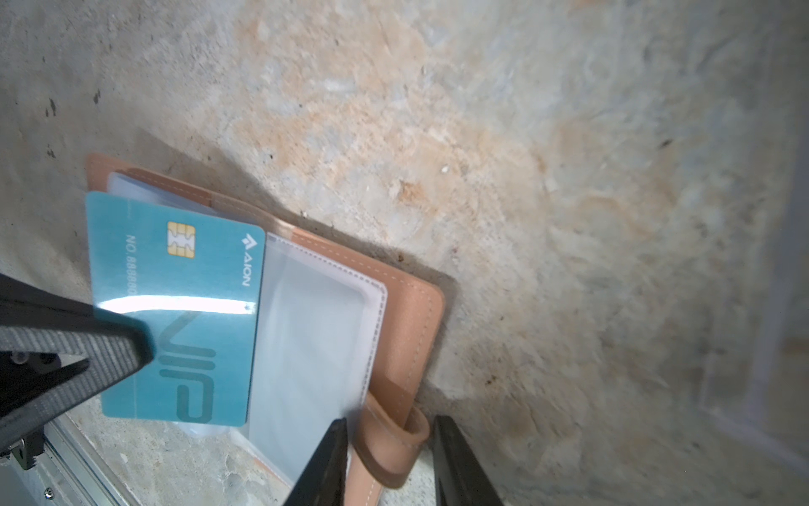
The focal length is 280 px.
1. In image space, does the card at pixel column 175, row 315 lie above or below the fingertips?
above
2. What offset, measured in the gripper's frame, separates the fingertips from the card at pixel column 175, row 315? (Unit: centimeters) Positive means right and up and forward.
-8.8, +2.1, +3.1
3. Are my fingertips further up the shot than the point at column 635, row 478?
yes
